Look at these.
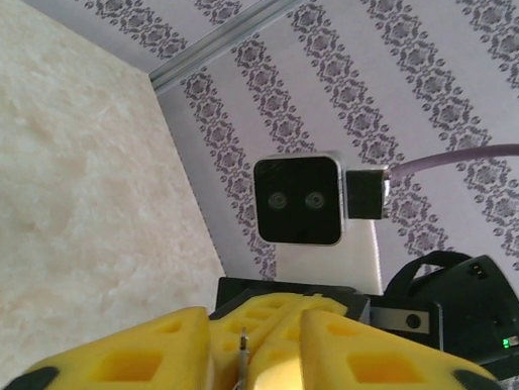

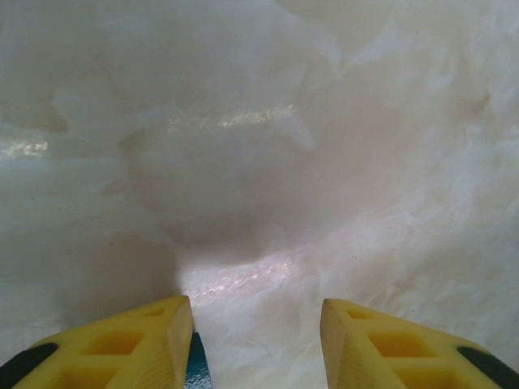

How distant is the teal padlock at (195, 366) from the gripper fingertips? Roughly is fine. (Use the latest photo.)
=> 1 inch
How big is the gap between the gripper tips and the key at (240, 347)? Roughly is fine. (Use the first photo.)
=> 1 inch
